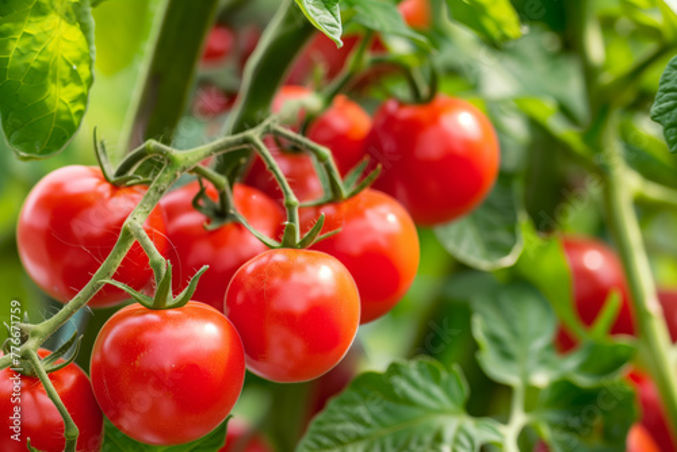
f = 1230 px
the background leaf at (486, 230) z distance from camera:
68.9 centimeters.
camera depth of the tomato calyx at (163, 290):
44.4 centimeters.
the green stem at (286, 191) z-depth:
47.5 centimeters.
